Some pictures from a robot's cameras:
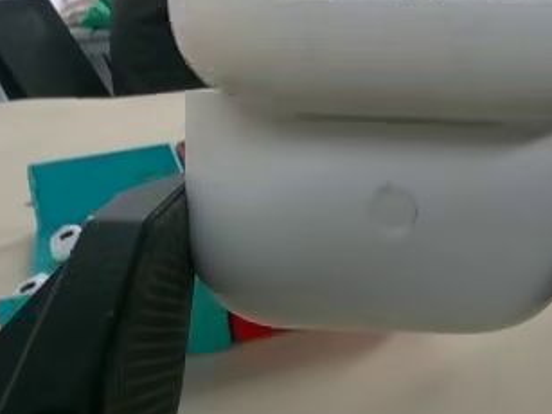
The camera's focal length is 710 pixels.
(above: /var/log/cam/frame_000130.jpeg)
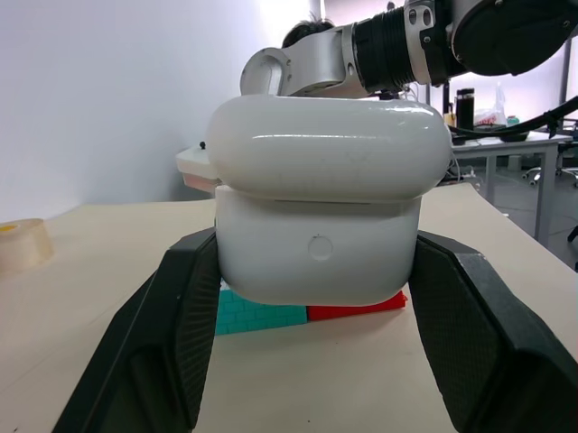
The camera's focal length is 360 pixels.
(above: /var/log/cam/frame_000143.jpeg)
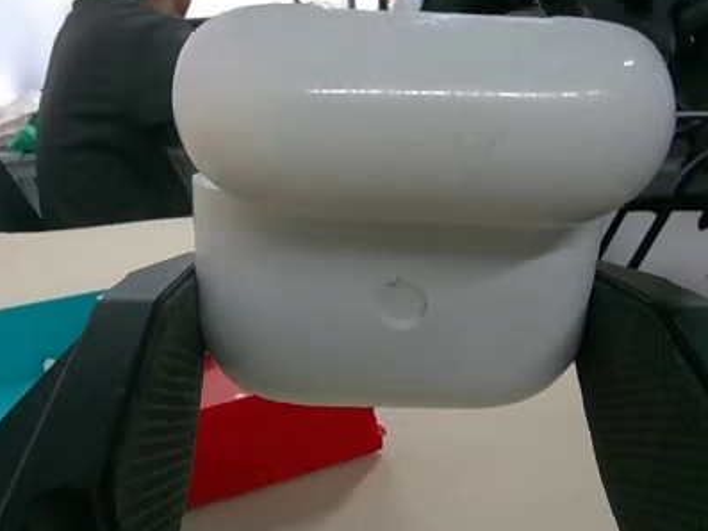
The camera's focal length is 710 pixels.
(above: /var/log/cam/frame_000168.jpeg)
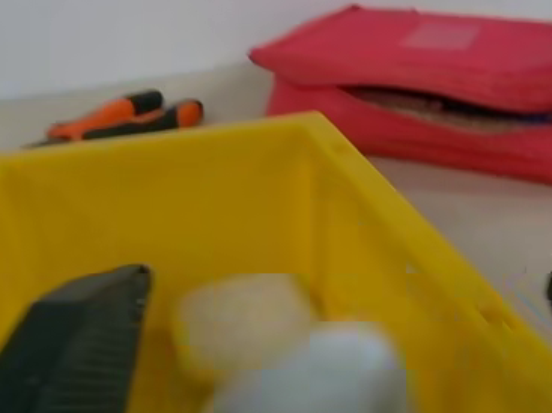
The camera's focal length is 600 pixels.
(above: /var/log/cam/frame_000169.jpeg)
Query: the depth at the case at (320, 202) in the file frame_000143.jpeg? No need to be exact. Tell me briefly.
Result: Approximately 8 centimetres.
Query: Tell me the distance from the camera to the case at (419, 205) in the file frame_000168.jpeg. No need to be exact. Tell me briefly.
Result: Around 8 centimetres.
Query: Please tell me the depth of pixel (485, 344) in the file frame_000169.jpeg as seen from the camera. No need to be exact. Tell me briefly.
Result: Close to 12 centimetres.
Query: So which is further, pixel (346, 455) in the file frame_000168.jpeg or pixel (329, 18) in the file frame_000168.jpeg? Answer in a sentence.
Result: Pixel (346, 455) in the file frame_000168.jpeg is the farther one.
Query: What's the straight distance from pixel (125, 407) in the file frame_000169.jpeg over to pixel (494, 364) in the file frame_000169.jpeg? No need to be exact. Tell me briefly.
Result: Roughly 7 centimetres in a straight line.
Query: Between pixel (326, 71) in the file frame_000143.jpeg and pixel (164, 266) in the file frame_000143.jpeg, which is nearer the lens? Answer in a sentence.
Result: I'd say pixel (164, 266) in the file frame_000143.jpeg.
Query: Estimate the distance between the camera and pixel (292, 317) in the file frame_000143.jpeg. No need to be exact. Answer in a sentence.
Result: Pixel (292, 317) in the file frame_000143.jpeg sits about 29 centimetres away.
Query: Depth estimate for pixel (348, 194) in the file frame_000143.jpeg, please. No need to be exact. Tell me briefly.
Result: About 8 centimetres.
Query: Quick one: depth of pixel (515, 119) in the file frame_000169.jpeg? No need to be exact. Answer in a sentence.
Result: It's about 34 centimetres away.
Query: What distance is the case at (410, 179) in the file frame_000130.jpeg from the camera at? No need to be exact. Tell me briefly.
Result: Looks like 8 centimetres.
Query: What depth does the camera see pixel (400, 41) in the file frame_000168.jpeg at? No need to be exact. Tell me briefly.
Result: Approximately 8 centimetres.
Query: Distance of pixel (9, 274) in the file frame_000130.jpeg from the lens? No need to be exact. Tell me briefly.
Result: Roughly 40 centimetres.
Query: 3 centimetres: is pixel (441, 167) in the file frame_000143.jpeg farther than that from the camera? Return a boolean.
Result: true
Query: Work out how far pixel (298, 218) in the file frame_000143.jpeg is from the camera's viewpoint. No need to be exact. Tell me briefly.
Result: 8 centimetres from the camera.
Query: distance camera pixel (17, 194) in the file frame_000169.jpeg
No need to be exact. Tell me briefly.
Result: Roughly 21 centimetres from the viewpoint.
